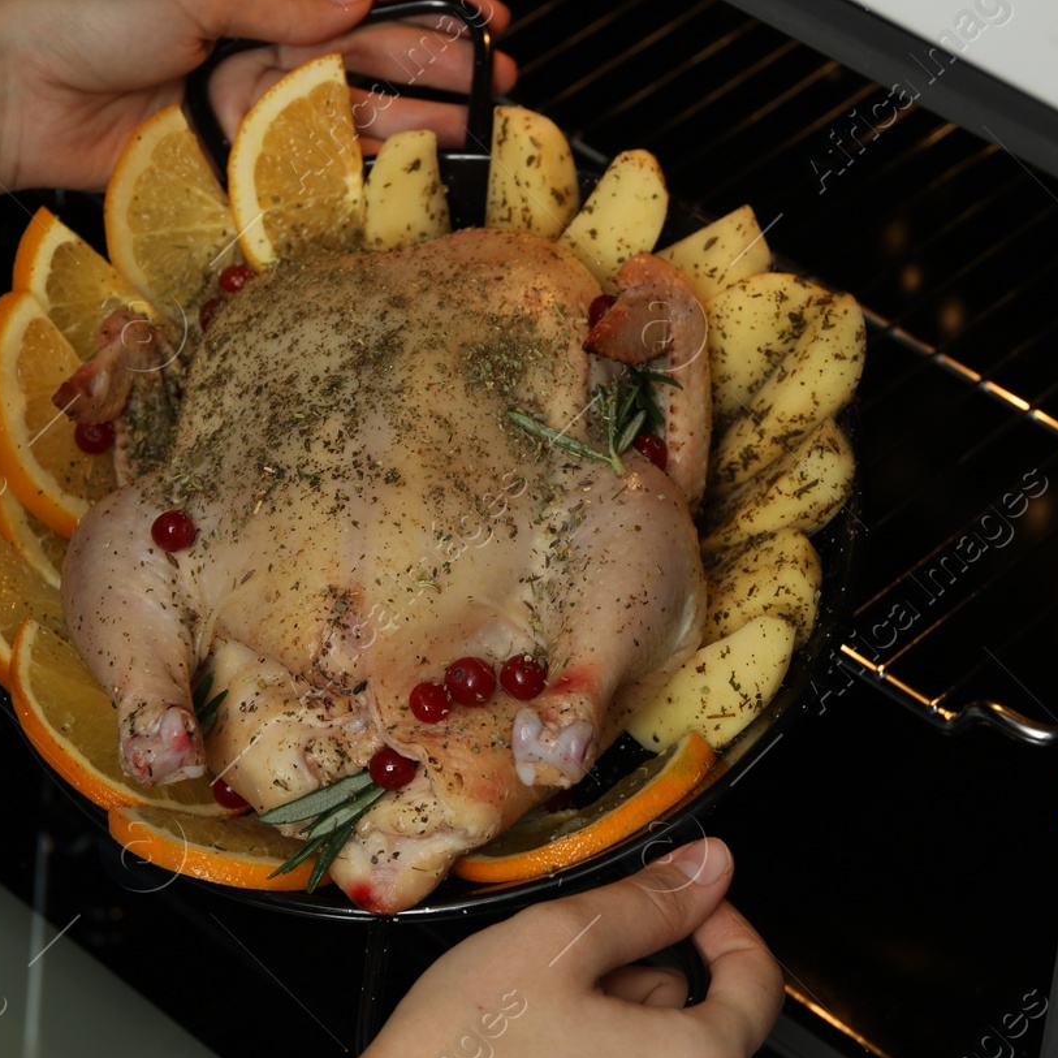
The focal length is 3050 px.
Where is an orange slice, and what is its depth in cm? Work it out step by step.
Position in the image: (594, 820)
Edge pixels: (461, 877), (712, 758)
Size in pixels = √((712 − 461)² + (877 − 758)²) = 278 px
Actual size ≈ 6.9 cm
Distance from the camera = focal length × actual size ÷ size in pixels = 3050 × 6.9 ÷ 278 = 75.7 cm
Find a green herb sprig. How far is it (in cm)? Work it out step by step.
Position in the image: (614, 415)
Edge pixels: (538, 439), (679, 384)
Size in pixels = √((679 − 538)² + (439 − 384)²) = 151 px
Actual size ≈ 4.0 cm
Distance from the camera = focal length × actual size ÷ size in pixels = 3050 × 4.0 ÷ 151 = 80.8 cm
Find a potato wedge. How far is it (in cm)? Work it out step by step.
Position in the image: (794, 393)
Edge pixels: (718, 487), (860, 311)
Size in pixels = √((860 − 718)² + (487 − 311)²) = 226 px
Actual size ≈ 5.9 cm
Distance from the camera = focal length × actual size ÷ size in pixels = 3050 × 5.9 ÷ 226 = 79.6 cm
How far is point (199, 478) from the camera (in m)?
0.818
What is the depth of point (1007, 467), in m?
0.887
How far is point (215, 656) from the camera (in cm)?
80.3
